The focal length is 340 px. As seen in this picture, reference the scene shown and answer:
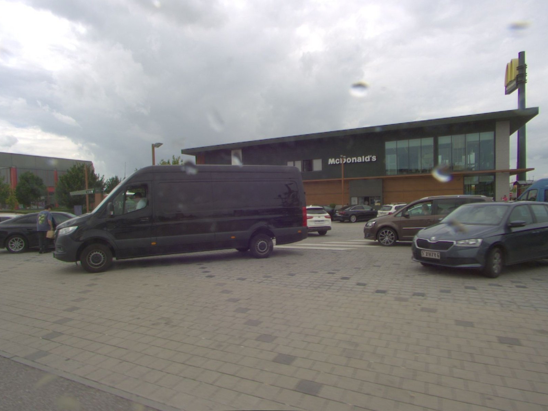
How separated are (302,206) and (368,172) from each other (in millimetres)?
30975

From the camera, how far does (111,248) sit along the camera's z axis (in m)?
8.36

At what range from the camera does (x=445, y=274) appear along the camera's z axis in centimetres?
721

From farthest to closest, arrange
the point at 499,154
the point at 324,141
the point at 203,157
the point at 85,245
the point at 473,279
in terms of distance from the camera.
the point at 203,157 > the point at 324,141 > the point at 499,154 > the point at 85,245 > the point at 473,279

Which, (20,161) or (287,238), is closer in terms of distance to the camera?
(287,238)

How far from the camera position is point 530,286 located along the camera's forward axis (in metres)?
6.06

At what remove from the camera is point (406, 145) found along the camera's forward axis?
38.2 meters

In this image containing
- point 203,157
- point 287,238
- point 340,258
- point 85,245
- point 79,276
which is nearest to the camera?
point 79,276

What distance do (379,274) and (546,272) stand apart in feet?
11.3

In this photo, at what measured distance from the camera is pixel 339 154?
40.6m

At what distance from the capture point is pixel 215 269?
8199 mm

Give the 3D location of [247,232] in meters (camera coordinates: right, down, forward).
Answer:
(-0.74, 0.73, 9.43)

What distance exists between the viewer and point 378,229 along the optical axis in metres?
12.0

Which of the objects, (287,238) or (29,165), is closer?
(287,238)

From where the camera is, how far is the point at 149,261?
9.26 metres

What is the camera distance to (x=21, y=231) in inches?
469

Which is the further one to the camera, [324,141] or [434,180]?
[324,141]

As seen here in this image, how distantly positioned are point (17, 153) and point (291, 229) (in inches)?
2975

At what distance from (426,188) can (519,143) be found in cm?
2004

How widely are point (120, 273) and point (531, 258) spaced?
891 cm

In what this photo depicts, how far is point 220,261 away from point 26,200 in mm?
67504

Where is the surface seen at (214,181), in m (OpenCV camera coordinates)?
(-1.64, -0.64, 9.14)

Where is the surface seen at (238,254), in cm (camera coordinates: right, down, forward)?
(-113, 148, 1046)
